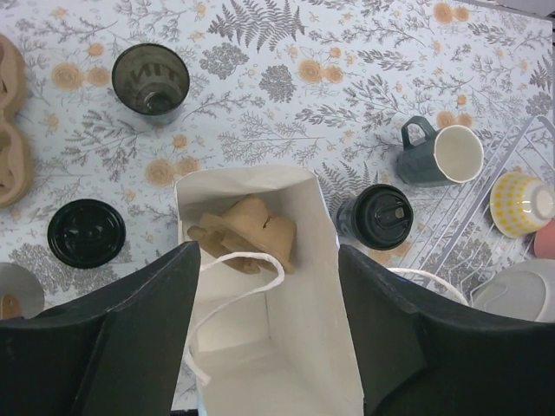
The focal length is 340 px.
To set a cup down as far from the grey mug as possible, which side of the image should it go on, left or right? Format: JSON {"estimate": "left"}
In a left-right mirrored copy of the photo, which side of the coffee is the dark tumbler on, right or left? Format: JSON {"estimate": "right"}
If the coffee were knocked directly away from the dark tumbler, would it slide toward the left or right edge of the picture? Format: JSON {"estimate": "right"}
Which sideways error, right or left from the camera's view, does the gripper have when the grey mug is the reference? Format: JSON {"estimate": "left"}
